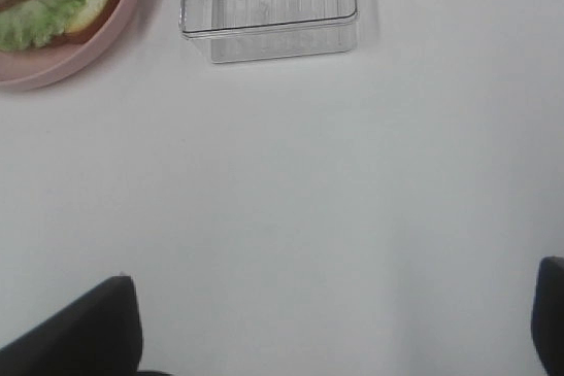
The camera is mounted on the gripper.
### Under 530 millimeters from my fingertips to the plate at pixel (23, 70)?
yep

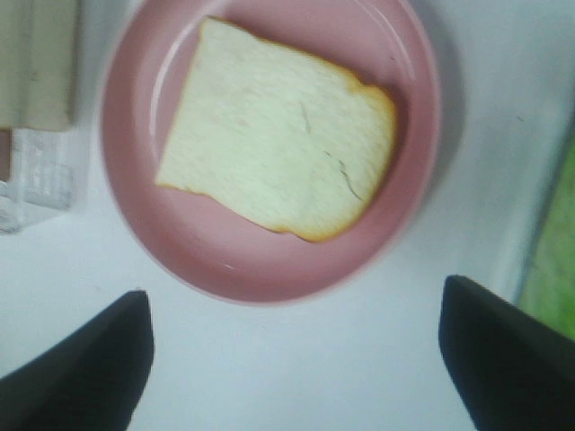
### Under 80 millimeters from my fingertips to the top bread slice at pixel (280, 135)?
nope

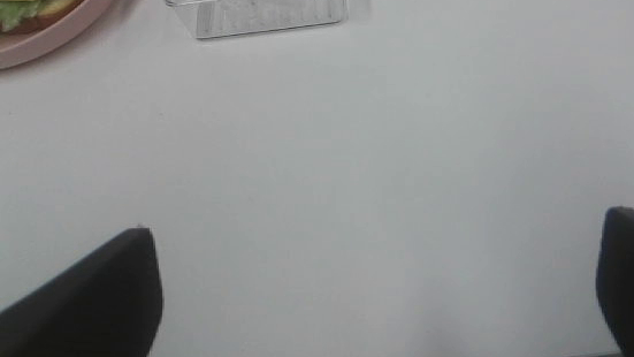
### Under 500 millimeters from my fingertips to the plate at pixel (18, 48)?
yep

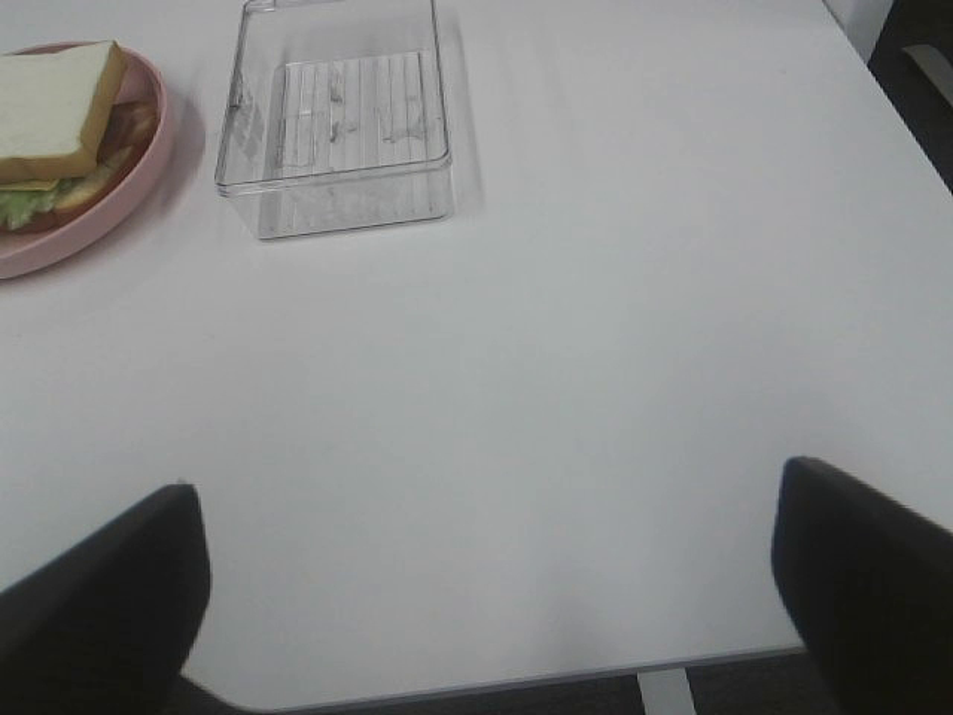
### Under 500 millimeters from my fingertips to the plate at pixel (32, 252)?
yep

